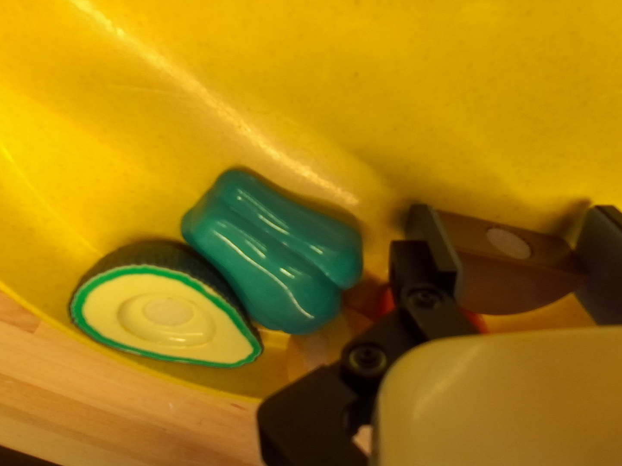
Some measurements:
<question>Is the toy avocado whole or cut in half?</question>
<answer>Cut in half</answer>
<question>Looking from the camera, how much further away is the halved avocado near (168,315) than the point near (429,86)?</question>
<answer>Estimated 2.2 centimeters.</answer>
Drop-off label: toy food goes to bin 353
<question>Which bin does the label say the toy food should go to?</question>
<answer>Bin 353</answer>
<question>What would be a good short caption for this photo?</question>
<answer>Robot gripper over toy food in a yellow container</answer>
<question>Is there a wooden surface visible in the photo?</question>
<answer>Yes, a wooden surface shows at the lower left.</answer>
